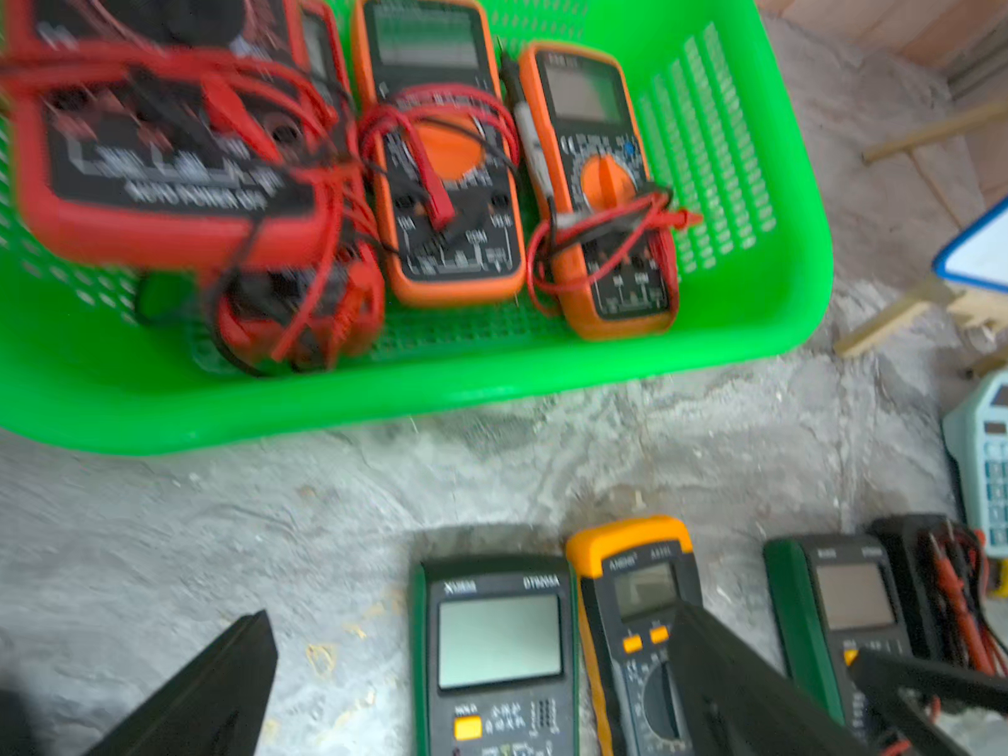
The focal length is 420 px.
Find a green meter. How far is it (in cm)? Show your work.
Position in the image: (492, 607)
Opposite edges: (412, 656), (575, 654)
Size in the image = √((575 - 412)² + (656 - 654)²) = 163 px
Physical size ≈ 8.2 cm
Depth = focal length · physical size / size in the image = 420 · 8.2 / 163 = 21.1 cm
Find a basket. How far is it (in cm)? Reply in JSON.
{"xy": [14, 324], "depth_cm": 12.4}
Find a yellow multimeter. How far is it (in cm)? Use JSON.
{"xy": [631, 557], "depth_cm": 23.0}
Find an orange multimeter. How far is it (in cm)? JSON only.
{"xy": [421, 43], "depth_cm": 22.2}
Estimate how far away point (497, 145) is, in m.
0.227
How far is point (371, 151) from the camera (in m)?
0.207
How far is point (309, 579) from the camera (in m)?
0.209
